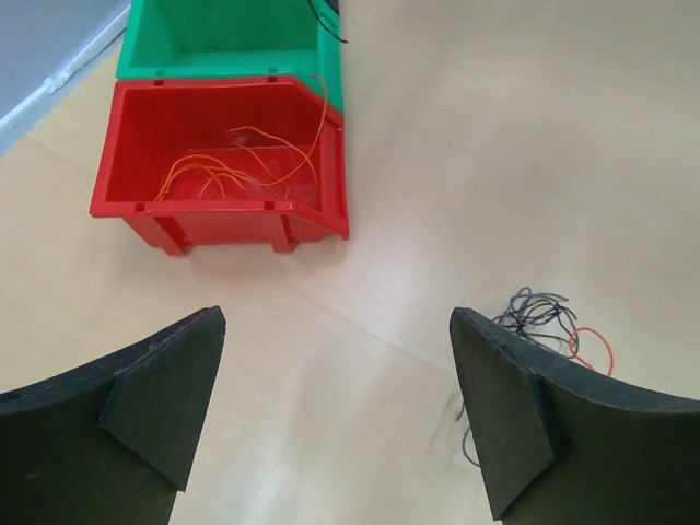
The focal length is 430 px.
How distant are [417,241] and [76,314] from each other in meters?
0.287

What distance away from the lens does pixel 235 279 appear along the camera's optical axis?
356 mm

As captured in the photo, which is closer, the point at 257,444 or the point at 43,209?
the point at 257,444

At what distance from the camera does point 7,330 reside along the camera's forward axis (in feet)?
1.107

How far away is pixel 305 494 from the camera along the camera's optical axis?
0.300 m

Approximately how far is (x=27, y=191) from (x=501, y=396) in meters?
0.443

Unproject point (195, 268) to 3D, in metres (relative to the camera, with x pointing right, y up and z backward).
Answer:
(-0.133, 0.000, -0.359)

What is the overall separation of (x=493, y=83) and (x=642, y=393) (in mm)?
425

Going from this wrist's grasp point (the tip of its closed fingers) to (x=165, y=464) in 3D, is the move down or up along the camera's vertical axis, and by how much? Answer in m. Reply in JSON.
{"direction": "down", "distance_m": 0.033}

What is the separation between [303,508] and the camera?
297mm

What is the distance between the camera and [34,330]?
1.108ft

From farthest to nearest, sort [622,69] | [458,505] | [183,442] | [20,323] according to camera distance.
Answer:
[622,69]
[20,323]
[458,505]
[183,442]

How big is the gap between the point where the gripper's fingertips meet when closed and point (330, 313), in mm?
198

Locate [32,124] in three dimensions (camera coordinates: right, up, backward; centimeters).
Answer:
(-31.5, 14.2, -41.5)

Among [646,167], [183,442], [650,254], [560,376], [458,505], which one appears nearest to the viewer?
[560,376]

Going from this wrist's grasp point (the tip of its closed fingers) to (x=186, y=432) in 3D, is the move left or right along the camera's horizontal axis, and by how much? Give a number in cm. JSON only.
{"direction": "left", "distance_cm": 4.1}

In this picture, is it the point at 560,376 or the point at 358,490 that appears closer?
the point at 560,376

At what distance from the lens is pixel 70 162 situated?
394 millimetres

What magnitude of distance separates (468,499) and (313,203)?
260 mm

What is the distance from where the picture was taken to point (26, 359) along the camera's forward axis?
330 millimetres

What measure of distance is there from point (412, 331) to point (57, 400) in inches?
11.40

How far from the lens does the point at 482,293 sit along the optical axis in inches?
13.95

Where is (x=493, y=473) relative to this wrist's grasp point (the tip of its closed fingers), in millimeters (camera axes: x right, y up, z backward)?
(42, -37, 40)

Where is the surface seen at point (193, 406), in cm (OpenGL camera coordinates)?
(-4.6, -4.0, -12.3)

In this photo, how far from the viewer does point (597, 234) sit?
375 mm

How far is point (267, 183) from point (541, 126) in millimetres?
271
